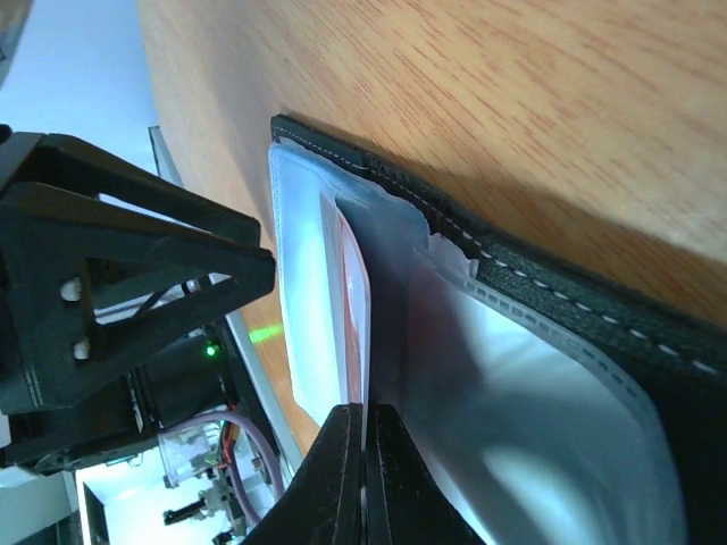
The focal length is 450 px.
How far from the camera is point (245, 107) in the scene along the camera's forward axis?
0.563ft

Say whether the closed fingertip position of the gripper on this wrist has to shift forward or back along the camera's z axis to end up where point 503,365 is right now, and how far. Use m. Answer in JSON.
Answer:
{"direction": "back", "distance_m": 0.020}

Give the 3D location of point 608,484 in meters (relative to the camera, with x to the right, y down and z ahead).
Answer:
(0.036, 0.031, 0.063)

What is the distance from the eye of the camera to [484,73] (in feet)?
0.209

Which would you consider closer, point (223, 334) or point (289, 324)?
point (289, 324)

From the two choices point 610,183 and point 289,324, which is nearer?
point 610,183

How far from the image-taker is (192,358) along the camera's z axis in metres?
0.346

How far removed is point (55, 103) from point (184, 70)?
0.979 feet

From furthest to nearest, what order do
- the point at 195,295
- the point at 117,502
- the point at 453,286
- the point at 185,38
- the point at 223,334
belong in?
the point at 117,502 → the point at 223,334 → the point at 185,38 → the point at 195,295 → the point at 453,286

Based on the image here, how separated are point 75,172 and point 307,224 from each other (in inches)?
3.42

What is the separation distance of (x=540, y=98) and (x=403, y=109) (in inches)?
1.22

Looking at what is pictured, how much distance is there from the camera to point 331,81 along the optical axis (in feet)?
0.346

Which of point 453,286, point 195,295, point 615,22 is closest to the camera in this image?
point 615,22

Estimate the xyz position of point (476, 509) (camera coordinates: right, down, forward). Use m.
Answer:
(0.025, 0.053, 0.097)

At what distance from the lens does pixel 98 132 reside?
505 mm

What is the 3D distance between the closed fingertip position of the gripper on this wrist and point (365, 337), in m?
0.019

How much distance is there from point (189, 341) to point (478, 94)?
342 mm

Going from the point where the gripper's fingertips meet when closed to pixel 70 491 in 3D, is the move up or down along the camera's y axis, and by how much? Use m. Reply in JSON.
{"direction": "down", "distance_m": 0.401}

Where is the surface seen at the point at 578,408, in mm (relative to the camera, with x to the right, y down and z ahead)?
(31, 20, 64)

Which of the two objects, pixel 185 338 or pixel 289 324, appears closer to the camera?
pixel 289 324

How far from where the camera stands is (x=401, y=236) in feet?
0.292

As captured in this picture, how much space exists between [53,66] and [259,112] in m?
0.410

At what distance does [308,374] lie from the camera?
0.163 metres

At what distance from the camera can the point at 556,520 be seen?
0.076 m

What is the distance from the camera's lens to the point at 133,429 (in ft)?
1.035

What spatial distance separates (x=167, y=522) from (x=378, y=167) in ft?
10.153

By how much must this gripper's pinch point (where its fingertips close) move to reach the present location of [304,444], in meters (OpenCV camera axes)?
(-0.031, 0.061, 0.146)
